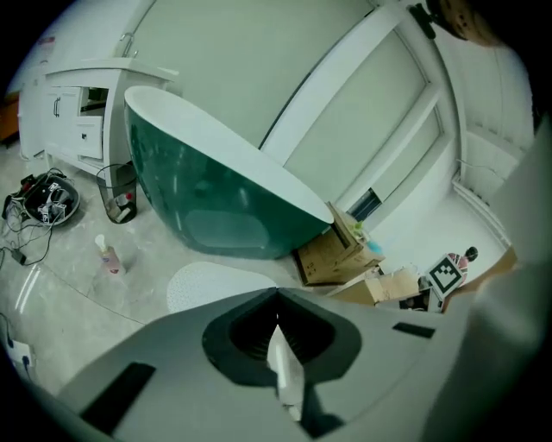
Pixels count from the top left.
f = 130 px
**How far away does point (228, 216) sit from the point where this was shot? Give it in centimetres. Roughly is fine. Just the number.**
53

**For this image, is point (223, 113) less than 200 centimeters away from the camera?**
Yes.

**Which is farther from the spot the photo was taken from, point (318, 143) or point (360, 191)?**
point (360, 191)

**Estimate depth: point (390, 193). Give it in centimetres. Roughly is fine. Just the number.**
177

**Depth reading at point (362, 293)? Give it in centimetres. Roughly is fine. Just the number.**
65

